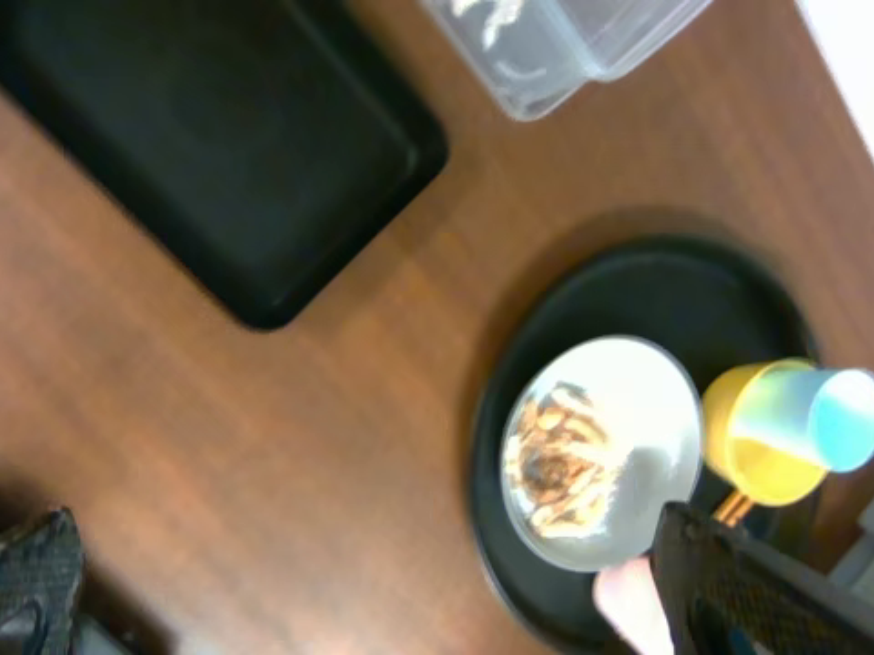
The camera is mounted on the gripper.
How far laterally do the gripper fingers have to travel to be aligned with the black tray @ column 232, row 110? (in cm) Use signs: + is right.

-9.2

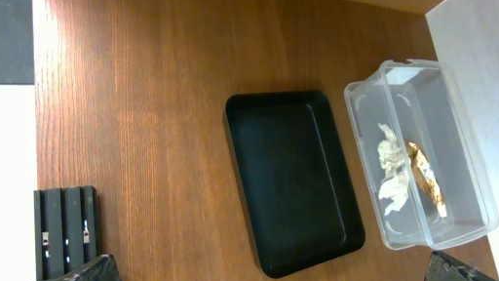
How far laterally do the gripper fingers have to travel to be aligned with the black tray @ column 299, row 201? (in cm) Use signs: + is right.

3.8

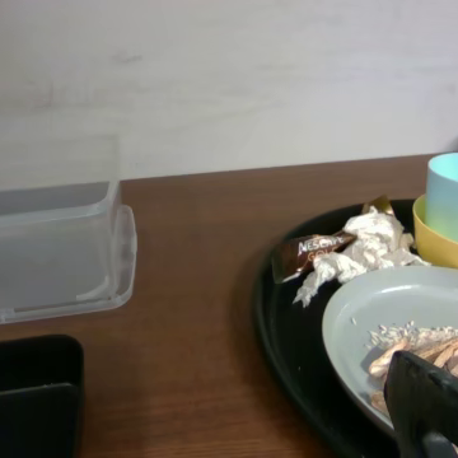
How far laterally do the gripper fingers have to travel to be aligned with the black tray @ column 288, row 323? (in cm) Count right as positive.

8.1

